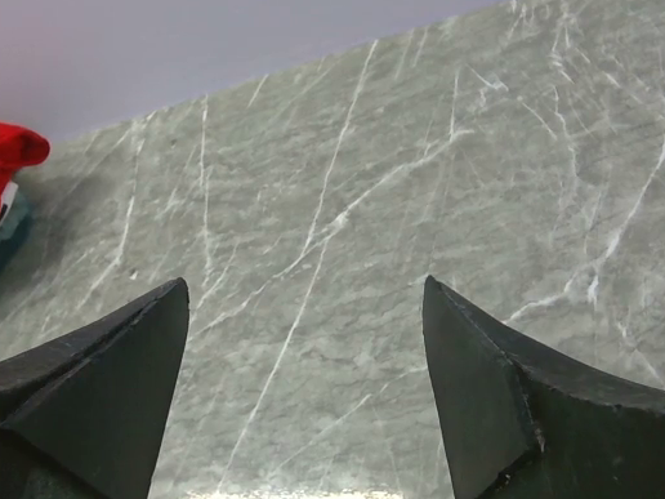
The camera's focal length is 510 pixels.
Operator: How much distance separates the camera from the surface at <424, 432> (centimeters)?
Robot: 34.4 cm
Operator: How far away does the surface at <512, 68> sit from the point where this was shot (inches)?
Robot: 19.8 in
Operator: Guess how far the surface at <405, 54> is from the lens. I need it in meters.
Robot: 0.576 m
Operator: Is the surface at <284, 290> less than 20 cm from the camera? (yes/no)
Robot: No
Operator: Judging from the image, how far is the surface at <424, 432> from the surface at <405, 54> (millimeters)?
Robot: 418 mm
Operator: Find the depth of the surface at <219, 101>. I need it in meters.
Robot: 0.661 m
